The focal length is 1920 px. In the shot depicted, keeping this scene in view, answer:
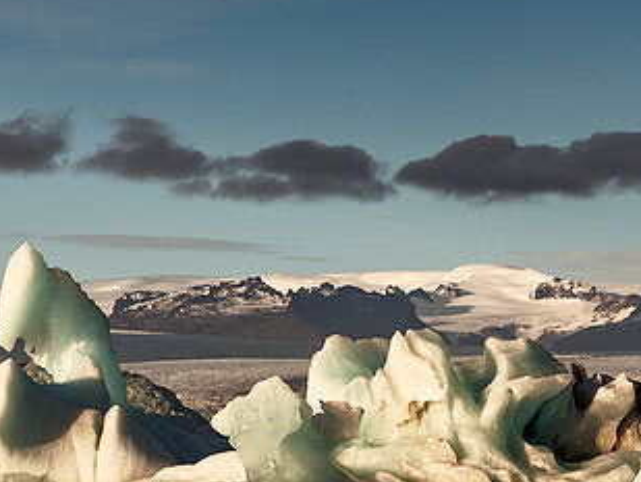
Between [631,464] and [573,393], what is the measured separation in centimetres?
347

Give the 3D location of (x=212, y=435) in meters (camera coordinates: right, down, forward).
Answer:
(-3.48, 6.31, 62.91)

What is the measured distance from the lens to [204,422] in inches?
2705

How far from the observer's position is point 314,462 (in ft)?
139

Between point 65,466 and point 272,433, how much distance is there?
7.22m

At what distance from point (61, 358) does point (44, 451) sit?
6.71 m

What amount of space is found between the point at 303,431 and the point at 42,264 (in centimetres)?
1323

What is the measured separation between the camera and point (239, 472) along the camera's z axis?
4325 centimetres

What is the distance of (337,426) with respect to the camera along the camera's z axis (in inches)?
1723

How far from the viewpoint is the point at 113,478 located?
46455 millimetres

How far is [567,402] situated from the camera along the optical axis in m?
47.8

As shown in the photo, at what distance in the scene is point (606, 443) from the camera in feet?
160

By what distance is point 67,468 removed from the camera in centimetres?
4625

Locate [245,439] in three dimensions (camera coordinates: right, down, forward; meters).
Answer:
(-1.58, 4.23, 41.25)

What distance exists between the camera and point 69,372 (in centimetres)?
5048

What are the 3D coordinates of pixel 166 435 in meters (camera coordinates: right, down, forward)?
(-4.09, 5.22, 52.11)

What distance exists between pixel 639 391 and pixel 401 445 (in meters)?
7.73

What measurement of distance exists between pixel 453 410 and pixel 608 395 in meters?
6.00
